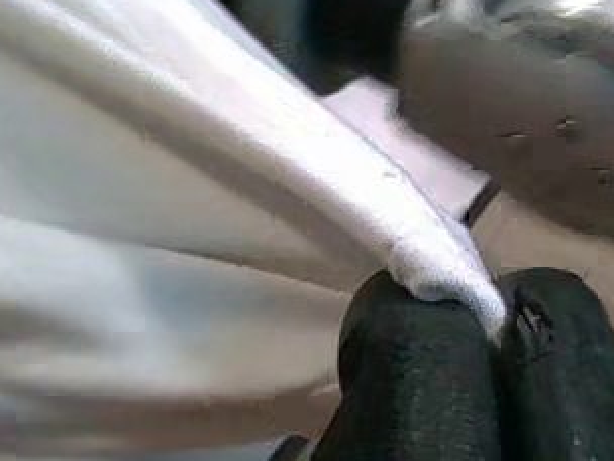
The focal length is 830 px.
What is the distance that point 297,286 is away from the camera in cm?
11.3

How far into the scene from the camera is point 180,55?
0.370 ft

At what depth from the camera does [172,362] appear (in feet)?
0.372

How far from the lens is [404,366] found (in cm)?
6.9

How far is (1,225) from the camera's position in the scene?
0.397 feet

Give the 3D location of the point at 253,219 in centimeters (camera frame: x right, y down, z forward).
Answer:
(-0.7, -0.1, 11.2)

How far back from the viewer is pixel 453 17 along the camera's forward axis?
0.141m

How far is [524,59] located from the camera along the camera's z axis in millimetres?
136

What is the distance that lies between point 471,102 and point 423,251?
72 mm

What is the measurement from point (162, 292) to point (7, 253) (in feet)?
0.072

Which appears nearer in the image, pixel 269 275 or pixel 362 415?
pixel 362 415

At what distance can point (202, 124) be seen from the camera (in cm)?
10.7

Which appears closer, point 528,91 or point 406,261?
point 406,261

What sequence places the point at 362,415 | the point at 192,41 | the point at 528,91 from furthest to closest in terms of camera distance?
the point at 528,91, the point at 192,41, the point at 362,415

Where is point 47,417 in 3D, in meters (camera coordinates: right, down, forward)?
(-0.036, 0.026, 0.119)

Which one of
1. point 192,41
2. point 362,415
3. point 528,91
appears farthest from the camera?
point 528,91

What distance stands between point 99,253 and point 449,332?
60 mm

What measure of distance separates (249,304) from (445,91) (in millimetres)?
61

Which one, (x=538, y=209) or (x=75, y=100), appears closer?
(x=75, y=100)

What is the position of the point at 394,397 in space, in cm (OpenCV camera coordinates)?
(0.7, 1.4, 6.7)

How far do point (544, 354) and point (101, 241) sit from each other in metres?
0.070

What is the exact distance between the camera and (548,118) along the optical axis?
0.141 metres
